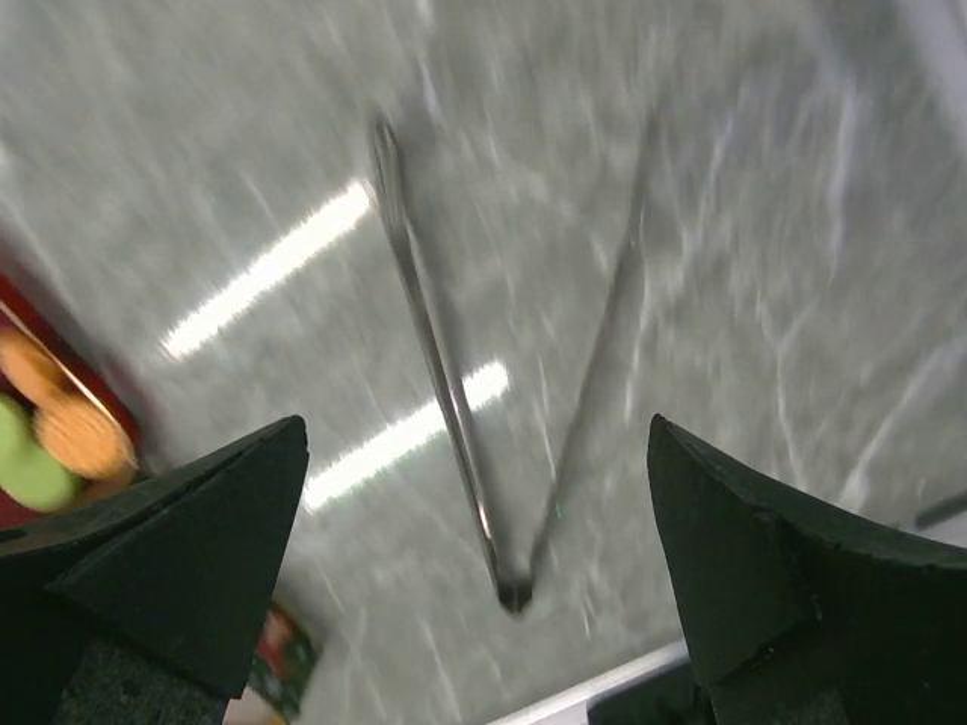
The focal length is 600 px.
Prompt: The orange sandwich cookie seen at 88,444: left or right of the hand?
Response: Left

